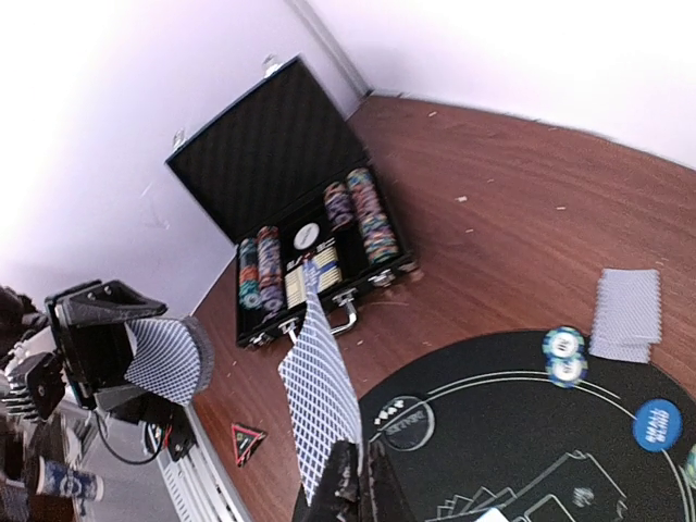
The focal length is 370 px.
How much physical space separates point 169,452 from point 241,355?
23.9cm

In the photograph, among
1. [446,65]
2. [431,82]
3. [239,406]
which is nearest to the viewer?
[239,406]

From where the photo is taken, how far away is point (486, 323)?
1.269ft

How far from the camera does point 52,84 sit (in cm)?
42.7

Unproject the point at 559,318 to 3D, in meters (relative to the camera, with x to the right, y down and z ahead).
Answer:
(0.217, 0.063, 0.343)

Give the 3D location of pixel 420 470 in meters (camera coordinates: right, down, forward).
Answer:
(0.070, 0.222, 0.338)

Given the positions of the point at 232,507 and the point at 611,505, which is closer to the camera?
the point at 611,505

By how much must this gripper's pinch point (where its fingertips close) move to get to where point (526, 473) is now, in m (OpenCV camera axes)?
(0.163, 0.150, 0.190)

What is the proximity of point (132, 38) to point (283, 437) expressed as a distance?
0.683 meters

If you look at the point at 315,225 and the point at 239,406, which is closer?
the point at 239,406

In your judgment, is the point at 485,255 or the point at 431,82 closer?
the point at 485,255

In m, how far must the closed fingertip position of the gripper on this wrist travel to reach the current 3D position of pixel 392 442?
0.315

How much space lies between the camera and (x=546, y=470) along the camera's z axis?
274 mm

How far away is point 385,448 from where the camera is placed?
14.61 inches

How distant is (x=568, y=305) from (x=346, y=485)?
0.359 metres

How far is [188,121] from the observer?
61.5 centimetres

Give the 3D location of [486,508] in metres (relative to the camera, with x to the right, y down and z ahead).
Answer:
(0.129, 0.241, 0.283)

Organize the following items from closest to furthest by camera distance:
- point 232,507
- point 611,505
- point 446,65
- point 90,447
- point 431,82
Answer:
point 611,505
point 232,507
point 446,65
point 431,82
point 90,447

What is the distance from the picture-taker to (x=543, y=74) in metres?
0.416

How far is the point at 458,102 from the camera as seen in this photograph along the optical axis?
0.602 m

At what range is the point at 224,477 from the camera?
45.9 cm

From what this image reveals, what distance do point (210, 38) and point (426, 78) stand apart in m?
0.409

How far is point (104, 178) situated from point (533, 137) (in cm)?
71.9

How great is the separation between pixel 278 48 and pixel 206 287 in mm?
535

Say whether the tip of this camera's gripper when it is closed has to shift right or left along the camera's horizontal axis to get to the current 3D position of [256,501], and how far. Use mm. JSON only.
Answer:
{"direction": "left", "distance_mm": 133}

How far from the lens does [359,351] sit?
0.457 m

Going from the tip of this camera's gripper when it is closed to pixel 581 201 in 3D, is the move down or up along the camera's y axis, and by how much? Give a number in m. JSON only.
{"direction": "up", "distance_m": 0.123}
